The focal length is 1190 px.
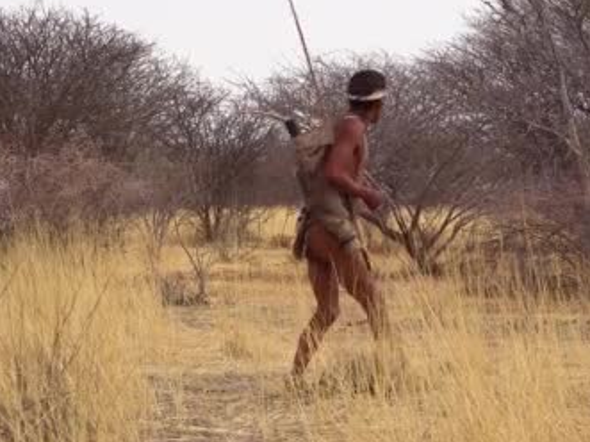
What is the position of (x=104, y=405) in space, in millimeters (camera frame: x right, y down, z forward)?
(-630, 609, 3902)

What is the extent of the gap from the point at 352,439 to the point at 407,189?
33.9 ft

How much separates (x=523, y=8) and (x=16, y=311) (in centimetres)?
1080

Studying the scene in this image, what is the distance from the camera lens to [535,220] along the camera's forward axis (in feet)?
37.5

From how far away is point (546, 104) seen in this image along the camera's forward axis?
46.6 ft

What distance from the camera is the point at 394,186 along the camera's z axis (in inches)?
559

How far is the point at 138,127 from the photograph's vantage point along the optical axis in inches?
771

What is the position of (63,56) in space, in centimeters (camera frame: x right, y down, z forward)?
(-365, -260, 1870)

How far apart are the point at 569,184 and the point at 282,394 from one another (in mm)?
6650

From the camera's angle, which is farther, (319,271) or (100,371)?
(319,271)

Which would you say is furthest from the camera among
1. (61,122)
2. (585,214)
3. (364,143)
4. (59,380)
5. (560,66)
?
(61,122)

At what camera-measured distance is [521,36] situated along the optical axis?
14171 millimetres

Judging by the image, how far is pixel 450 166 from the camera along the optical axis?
13.8m

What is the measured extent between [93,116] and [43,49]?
4.40ft

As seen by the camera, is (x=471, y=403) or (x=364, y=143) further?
(x=364, y=143)

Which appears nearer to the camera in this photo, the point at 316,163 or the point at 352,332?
the point at 316,163

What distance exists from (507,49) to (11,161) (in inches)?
274

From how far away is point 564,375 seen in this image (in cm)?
486

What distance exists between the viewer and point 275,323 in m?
8.32

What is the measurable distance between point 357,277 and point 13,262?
2.32 meters

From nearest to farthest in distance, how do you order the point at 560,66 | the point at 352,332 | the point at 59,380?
the point at 59,380
the point at 352,332
the point at 560,66

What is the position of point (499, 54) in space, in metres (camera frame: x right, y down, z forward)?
(2.58, -2.10, 15.06)

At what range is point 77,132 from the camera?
17015mm
